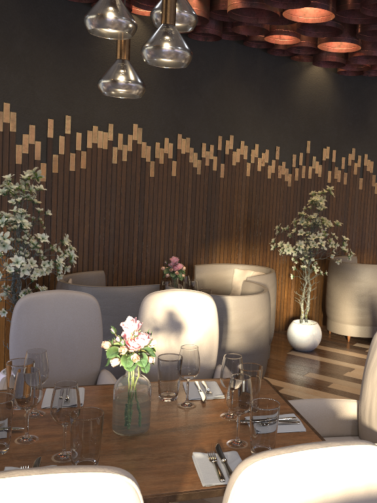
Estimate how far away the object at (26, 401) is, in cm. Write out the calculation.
Edges: (27, 365), (27, 444)
Real size ≈ 26.5 cm
Apparent size = 444 - 365 = 79 px
Focal length ≈ 580 px
Distance = focal length · real size / apparent size = 580 · 26.5 / 79 = 194.6 cm
